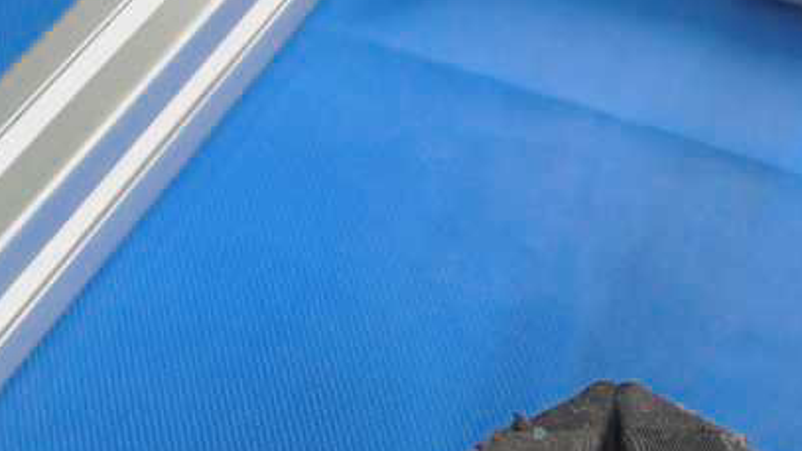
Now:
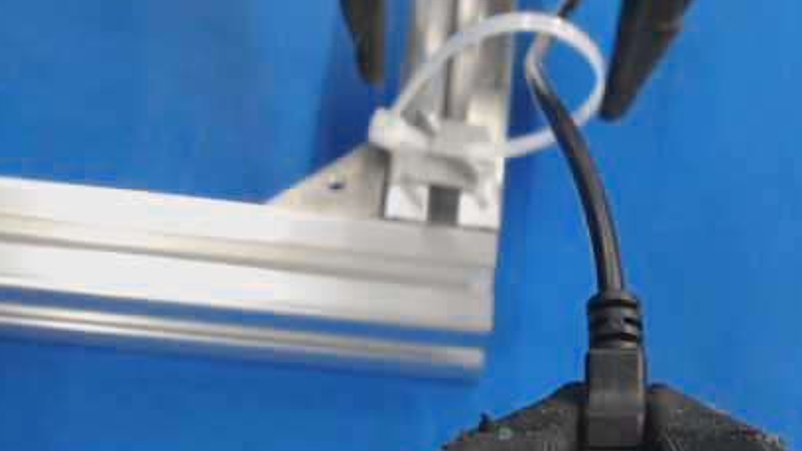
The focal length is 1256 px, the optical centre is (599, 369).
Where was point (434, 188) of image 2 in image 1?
out of view
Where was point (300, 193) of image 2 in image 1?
out of view
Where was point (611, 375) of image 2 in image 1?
moved
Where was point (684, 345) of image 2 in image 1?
out of view
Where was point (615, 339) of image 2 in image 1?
moved
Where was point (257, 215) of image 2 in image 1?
out of view
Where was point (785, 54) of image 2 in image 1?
out of view
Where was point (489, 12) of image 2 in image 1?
out of view
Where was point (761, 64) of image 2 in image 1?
out of view
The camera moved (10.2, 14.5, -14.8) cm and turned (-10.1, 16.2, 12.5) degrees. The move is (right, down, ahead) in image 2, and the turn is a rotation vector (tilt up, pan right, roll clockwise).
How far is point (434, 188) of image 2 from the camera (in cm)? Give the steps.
In image 1: out of view, so can't triangulate
Estimated depth ≈ 31.9 cm
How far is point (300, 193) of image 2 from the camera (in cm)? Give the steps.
In image 1: out of view, so can't triangulate
Estimated depth ≈ 32.0 cm
